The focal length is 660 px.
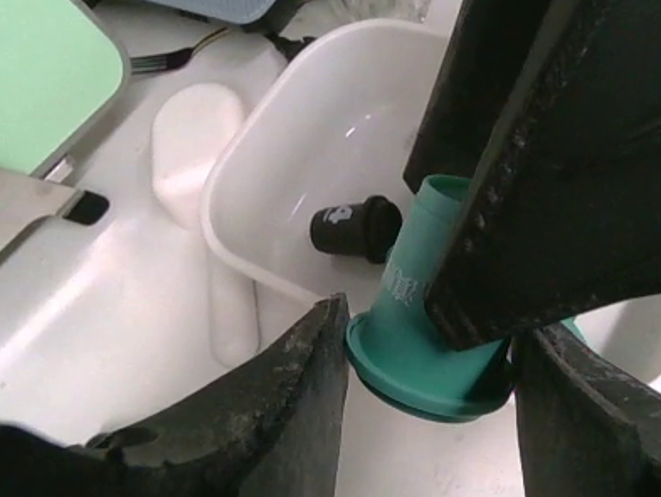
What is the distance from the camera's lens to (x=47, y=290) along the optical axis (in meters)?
0.442

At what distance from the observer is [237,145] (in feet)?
1.184

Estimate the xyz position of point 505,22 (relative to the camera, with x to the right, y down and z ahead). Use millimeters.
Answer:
(38, -49, 138)

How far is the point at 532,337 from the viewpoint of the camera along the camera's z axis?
0.404 feet

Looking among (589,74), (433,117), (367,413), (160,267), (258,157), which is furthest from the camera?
(160,267)

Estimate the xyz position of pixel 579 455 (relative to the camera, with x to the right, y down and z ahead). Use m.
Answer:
(0.034, 0.028, 0.088)

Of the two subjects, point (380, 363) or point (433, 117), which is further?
point (433, 117)

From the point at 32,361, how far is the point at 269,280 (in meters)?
0.197

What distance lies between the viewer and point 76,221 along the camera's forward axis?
0.451 metres

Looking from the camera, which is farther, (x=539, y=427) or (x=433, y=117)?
(x=433, y=117)

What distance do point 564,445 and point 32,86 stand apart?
1.336ft

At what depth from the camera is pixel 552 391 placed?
10.5 centimetres

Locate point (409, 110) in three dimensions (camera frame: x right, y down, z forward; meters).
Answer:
(0.049, -0.085, 0.403)

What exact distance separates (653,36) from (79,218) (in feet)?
1.397

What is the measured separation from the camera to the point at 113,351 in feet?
1.313

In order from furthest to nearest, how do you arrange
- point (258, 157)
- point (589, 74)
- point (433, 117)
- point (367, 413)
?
point (258, 157)
point (367, 413)
point (433, 117)
point (589, 74)

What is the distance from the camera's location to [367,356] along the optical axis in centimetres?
13.2

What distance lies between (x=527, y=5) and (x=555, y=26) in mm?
61

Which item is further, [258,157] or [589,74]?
[258,157]

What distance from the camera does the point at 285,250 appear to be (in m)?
0.384

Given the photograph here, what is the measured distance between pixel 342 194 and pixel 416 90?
78mm

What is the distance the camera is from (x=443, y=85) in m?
0.150

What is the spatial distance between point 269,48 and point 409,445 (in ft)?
1.003
